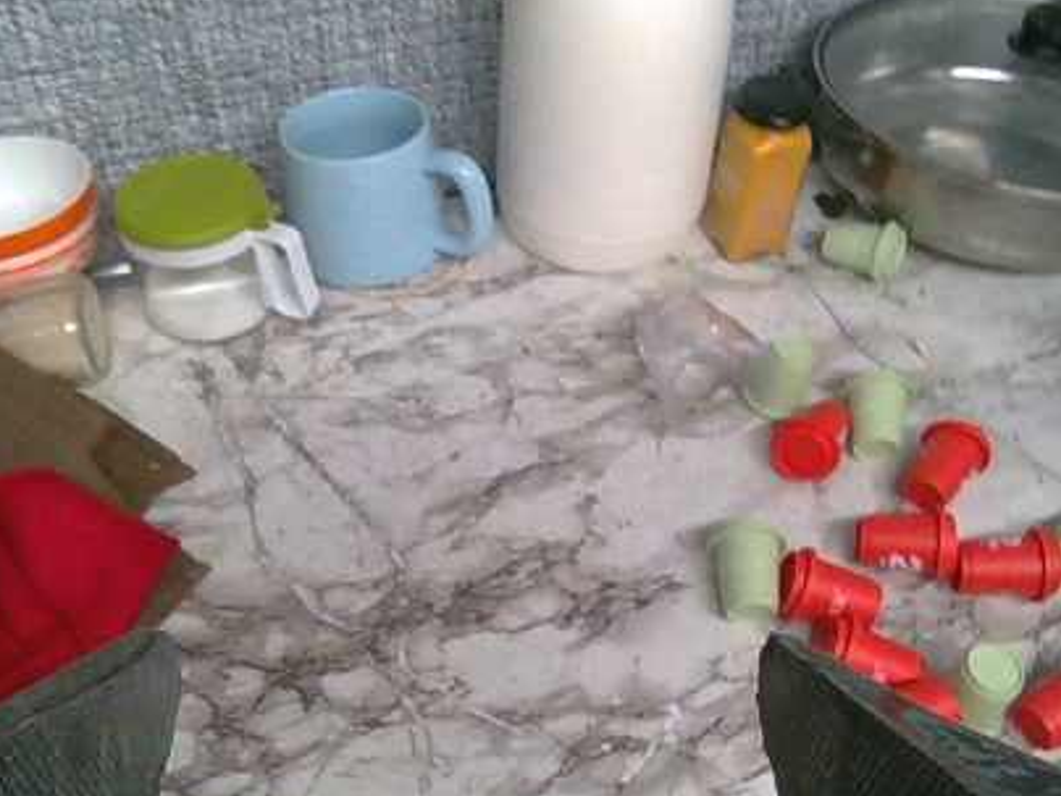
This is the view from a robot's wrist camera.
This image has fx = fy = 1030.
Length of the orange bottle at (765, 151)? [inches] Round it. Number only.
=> 4
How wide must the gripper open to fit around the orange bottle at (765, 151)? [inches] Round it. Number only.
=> 2
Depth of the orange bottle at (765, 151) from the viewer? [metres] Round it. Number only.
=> 0.60
